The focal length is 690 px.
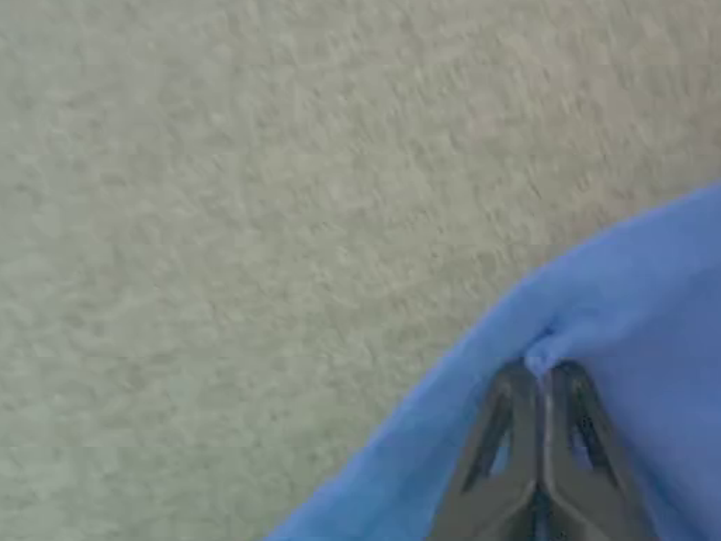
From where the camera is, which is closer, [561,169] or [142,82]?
[561,169]

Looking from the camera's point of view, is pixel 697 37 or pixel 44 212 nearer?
pixel 697 37

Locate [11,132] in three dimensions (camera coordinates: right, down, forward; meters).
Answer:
(-0.073, -0.030, 0.176)

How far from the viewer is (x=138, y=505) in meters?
0.143

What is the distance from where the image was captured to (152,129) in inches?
6.40

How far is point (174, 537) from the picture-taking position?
0.139 metres

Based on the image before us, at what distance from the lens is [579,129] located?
0.128 m

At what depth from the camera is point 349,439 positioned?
5.12 inches

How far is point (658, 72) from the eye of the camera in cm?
12.4

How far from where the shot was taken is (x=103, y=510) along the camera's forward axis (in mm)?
145

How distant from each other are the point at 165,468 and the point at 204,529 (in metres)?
0.014

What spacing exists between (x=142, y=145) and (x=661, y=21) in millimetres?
109

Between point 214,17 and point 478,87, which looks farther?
point 214,17

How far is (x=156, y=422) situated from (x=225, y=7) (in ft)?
0.289

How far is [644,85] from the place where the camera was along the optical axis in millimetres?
125

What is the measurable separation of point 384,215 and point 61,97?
8.1 cm

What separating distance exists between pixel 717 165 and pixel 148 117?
11.8 centimetres

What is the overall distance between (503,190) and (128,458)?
0.284ft

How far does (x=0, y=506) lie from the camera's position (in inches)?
6.04

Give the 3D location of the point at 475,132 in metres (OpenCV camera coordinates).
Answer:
(0.022, -0.027, 0.136)

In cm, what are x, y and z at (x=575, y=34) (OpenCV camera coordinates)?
(4.2, -4.7, 13.3)
